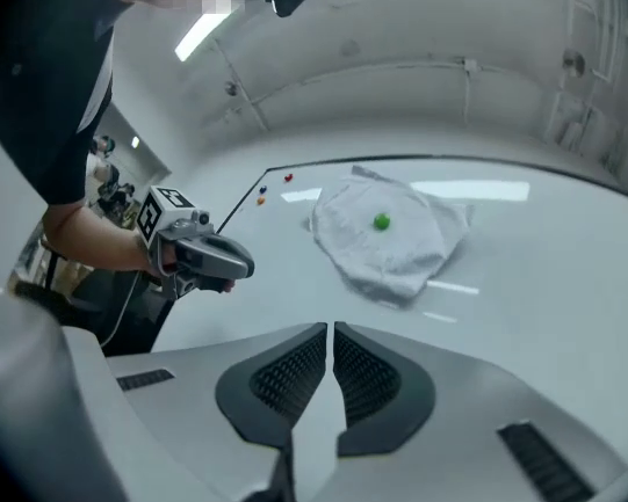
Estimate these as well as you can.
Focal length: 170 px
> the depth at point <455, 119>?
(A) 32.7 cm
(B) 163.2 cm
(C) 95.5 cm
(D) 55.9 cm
(C) 95.5 cm
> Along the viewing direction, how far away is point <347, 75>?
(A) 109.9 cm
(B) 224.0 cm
(A) 109.9 cm
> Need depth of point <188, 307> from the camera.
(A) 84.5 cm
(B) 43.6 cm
(B) 43.6 cm
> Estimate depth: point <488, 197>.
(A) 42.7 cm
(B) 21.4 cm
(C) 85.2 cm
(B) 21.4 cm
